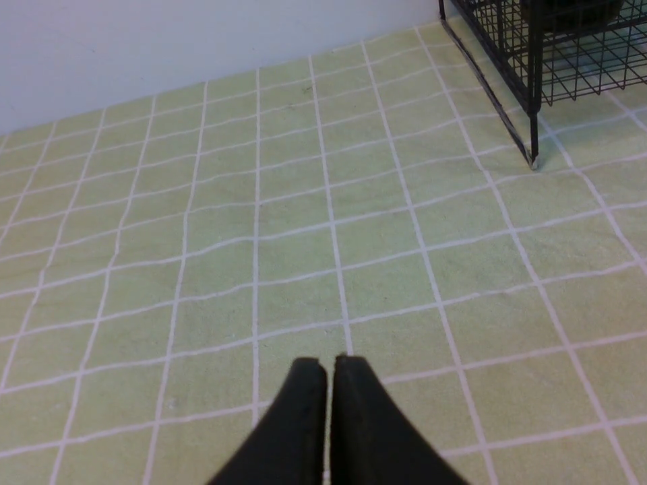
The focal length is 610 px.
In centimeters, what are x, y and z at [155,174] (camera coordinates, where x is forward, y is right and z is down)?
(44.5, -12.3, -5.0)

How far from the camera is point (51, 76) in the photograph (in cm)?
51.5

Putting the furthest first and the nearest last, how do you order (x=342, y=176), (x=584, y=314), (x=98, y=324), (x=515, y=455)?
(x=342, y=176) > (x=98, y=324) > (x=584, y=314) > (x=515, y=455)

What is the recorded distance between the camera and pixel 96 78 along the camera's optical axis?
20.58 inches

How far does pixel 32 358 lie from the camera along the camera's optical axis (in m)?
0.328

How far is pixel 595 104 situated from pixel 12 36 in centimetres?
44.1

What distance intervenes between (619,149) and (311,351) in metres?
0.224

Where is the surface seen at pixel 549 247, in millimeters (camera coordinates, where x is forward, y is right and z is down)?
(319, 118, 3)

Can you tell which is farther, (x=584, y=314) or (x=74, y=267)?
(x=74, y=267)

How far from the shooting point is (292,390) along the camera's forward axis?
3.84 inches

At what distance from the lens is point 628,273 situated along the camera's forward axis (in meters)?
0.297

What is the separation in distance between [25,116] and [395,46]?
0.329 meters

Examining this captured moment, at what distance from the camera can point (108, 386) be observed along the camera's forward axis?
0.992 ft

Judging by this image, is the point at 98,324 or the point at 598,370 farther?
the point at 98,324

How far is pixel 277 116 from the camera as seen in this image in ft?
1.560

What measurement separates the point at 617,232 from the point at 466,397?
0.129 metres

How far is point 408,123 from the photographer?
0.433 meters

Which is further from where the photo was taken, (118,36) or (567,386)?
(118,36)

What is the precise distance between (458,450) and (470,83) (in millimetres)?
299

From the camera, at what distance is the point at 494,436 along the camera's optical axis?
0.809ft

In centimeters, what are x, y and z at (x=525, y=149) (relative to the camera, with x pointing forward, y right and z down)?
(38.1, 12.5, -5.8)

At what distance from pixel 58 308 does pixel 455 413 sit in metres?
0.234

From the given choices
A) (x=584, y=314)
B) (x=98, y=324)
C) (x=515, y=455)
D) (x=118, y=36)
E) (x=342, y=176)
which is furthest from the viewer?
(x=118, y=36)
